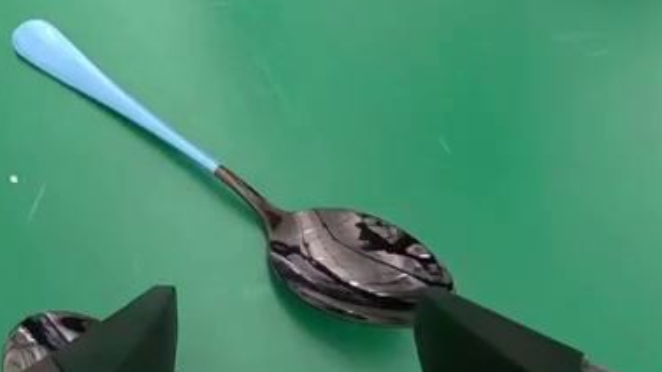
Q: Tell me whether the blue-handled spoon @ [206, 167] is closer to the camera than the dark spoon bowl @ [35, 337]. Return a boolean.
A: False
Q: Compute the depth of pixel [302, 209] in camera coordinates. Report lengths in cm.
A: From the lens, pixel [302, 209] is about 21 centimetres away.
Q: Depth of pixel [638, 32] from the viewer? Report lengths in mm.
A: The estimated depth of pixel [638, 32] from the camera is 289 millimetres.
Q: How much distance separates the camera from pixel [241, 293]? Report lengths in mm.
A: Pixel [241, 293] is at a depth of 189 millimetres.
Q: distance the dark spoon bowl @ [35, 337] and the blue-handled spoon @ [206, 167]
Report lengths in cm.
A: The real-world distance between the dark spoon bowl @ [35, 337] and the blue-handled spoon @ [206, 167] is approximately 9 centimetres.
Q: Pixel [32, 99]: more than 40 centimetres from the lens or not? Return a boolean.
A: False
